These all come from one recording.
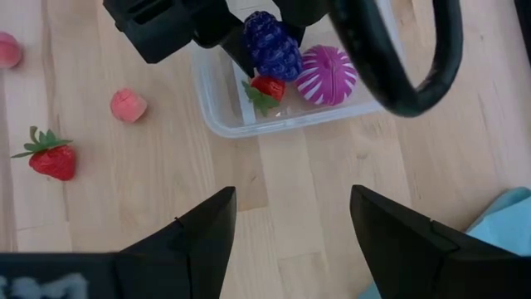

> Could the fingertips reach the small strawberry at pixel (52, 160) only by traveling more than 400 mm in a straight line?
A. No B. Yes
A. No
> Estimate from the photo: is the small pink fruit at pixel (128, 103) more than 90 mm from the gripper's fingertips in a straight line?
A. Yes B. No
A. Yes
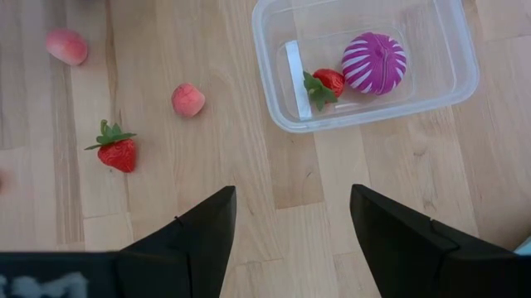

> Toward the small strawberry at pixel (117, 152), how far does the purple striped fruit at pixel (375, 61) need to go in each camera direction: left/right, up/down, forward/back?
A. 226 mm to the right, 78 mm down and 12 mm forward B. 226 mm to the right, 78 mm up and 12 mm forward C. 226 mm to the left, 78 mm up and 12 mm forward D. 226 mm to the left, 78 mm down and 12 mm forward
D. 226 mm to the left, 78 mm down and 12 mm forward
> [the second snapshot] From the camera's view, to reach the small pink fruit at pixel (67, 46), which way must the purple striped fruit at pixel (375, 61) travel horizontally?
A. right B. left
B. left
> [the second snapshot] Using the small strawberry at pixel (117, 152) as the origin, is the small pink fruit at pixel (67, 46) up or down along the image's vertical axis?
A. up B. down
A. up
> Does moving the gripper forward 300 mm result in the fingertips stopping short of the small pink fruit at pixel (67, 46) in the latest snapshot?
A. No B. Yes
A. No
